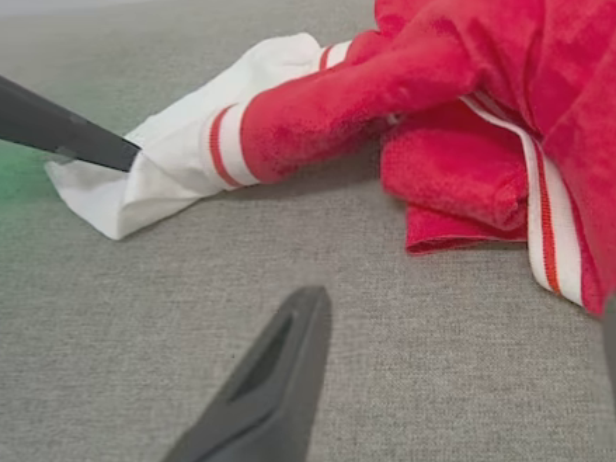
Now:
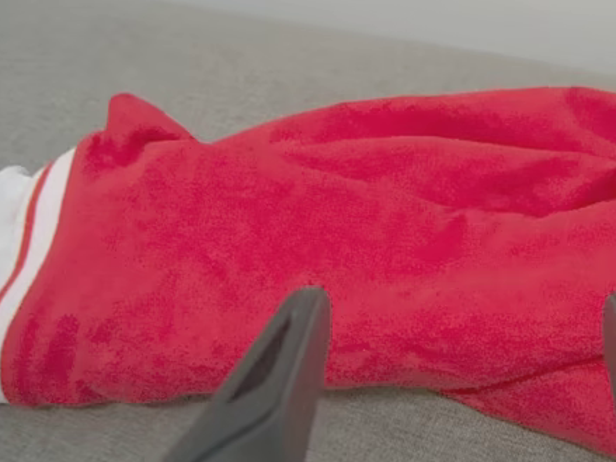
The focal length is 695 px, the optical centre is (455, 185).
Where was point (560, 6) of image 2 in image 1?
out of view
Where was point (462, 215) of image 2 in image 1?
moved
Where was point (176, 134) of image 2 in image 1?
moved
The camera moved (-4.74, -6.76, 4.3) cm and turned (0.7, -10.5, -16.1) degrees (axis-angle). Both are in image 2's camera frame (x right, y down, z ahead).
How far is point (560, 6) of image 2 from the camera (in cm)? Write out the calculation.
Same point in image 1: out of view, so can't triangulate
Depth by eye ≈ 60.8 cm
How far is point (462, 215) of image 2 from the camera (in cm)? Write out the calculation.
Same point in image 1: it moved, so can't triangulate
Depth by eye ≈ 24.5 cm
